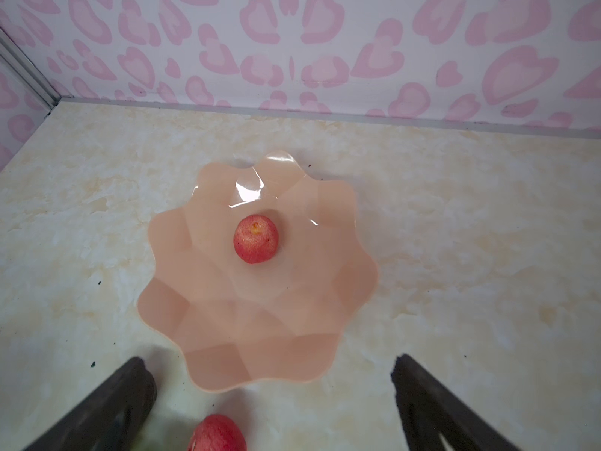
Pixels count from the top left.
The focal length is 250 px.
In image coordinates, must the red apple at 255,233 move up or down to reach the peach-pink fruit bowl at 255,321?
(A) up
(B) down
B
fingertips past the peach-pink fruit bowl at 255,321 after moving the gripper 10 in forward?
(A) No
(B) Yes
B
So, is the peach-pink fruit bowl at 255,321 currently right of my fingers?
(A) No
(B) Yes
A
